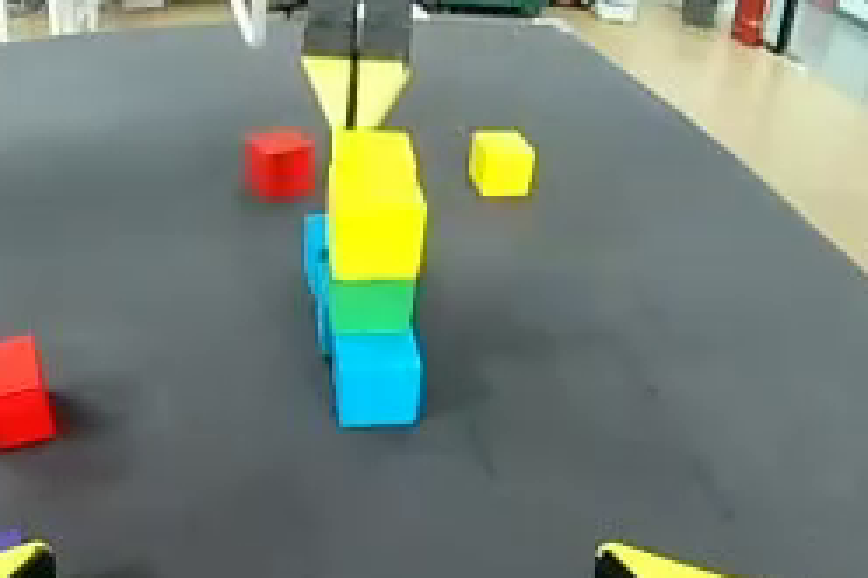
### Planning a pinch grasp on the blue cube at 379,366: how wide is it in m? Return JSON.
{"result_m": 0.032}

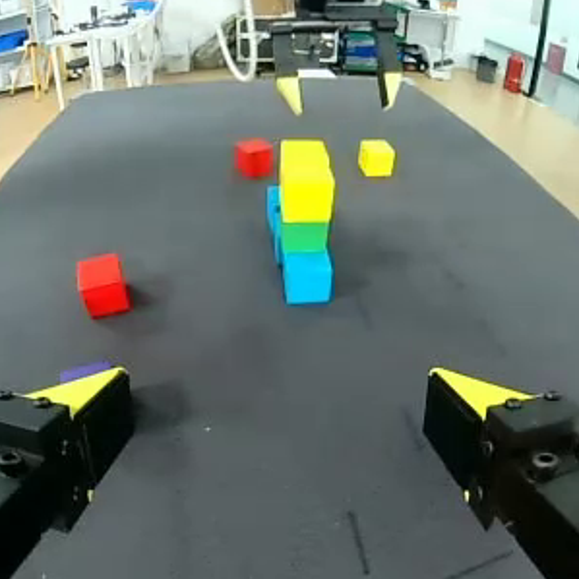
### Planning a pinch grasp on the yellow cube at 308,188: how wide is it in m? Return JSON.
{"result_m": 0.032}

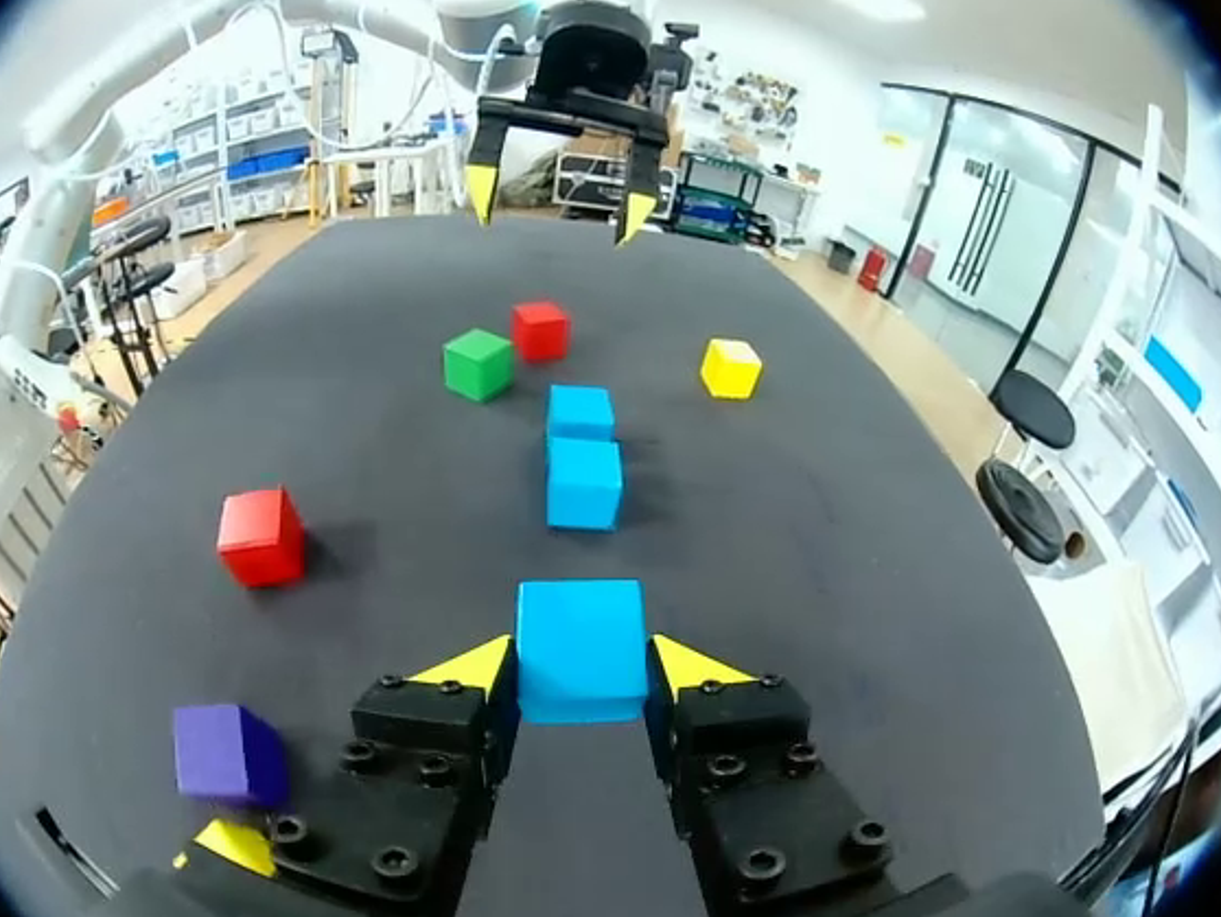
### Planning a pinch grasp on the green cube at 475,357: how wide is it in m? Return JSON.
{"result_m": 0.042}

